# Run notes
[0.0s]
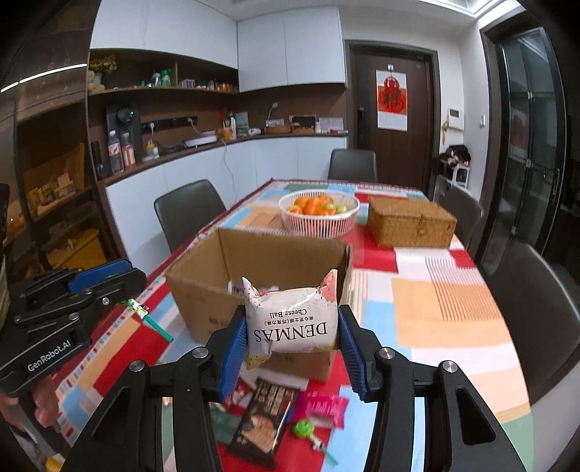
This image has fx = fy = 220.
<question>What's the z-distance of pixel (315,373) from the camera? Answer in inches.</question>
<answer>Depth: 10.4 inches.</answer>
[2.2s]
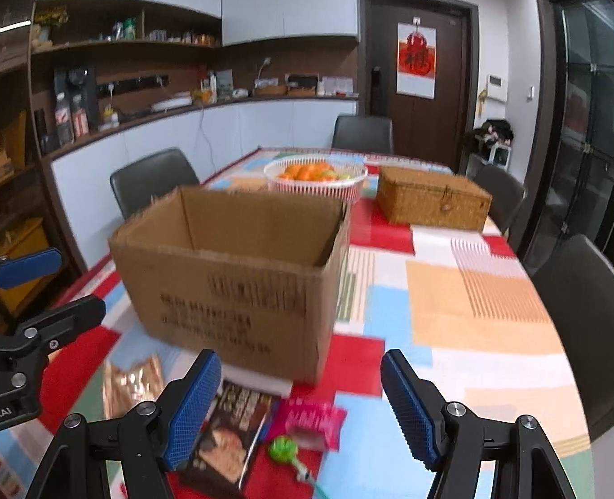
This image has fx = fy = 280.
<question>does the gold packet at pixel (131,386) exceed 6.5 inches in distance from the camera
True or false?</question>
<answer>True</answer>
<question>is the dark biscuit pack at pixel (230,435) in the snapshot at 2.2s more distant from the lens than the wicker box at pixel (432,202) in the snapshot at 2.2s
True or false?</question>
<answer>False</answer>
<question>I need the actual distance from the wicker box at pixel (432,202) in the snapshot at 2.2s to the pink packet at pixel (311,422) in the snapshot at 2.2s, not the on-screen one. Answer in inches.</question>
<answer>Around 19.6 inches, point to point.</answer>
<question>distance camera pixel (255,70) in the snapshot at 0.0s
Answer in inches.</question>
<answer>It's roughly 62.1 inches from the lens.</answer>
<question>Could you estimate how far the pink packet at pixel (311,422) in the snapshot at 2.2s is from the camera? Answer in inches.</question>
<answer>The pink packet at pixel (311,422) in the snapshot at 2.2s sits about 8.0 inches away.</answer>
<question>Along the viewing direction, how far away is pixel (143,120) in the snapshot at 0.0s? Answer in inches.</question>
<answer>I'd estimate 44.5 inches.</answer>
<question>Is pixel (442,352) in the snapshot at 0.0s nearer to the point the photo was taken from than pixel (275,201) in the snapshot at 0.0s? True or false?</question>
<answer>True</answer>
